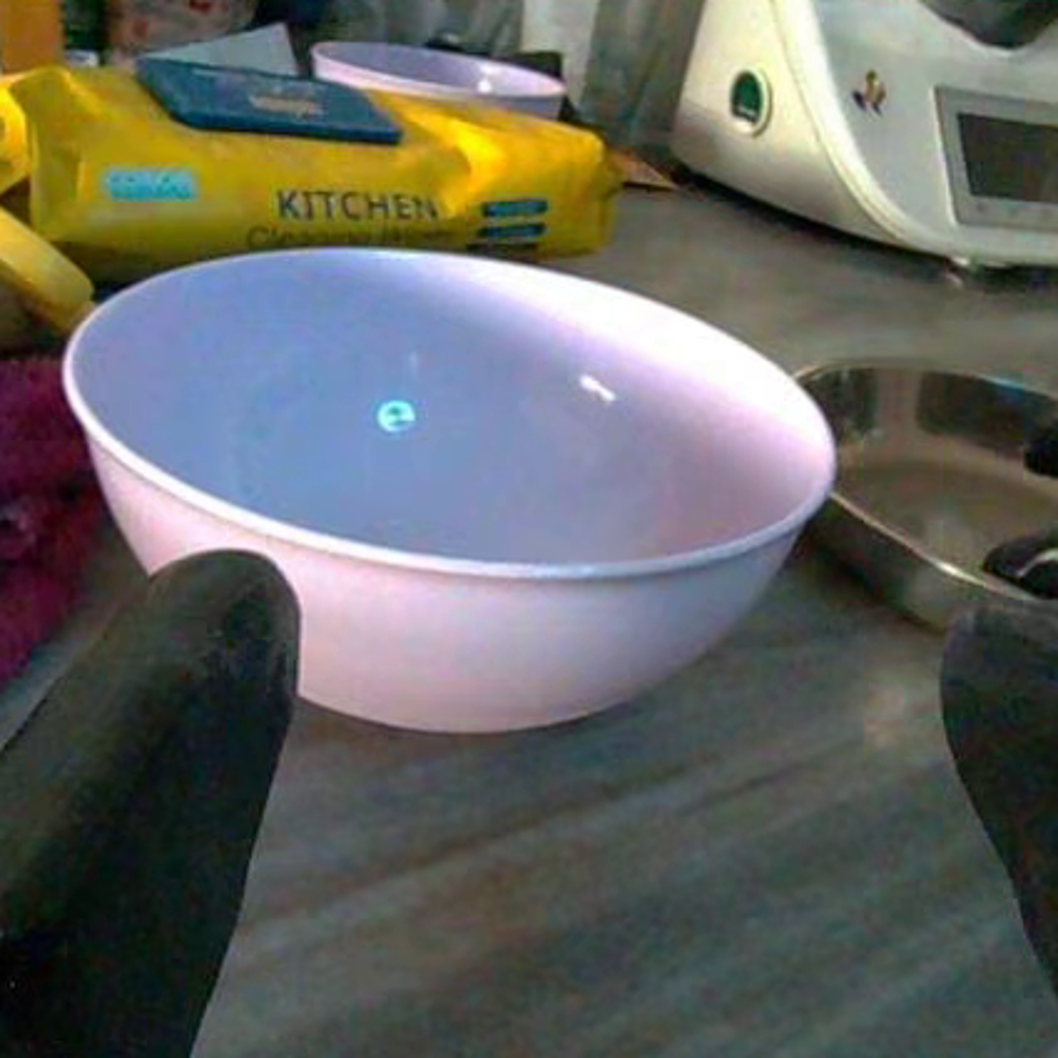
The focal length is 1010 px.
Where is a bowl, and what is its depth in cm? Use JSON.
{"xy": [526, 484], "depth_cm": 24.9}
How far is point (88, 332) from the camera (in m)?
0.176
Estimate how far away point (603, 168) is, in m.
0.420
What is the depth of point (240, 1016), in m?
0.142
